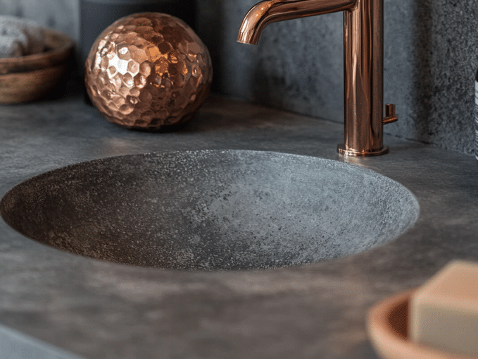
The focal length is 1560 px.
need width of the hammered copper sphere @ (148,72)
No need to be exact. Tell me briefly.
Side to side, the width of the hammered copper sphere @ (148,72) is about 0.1 meters.
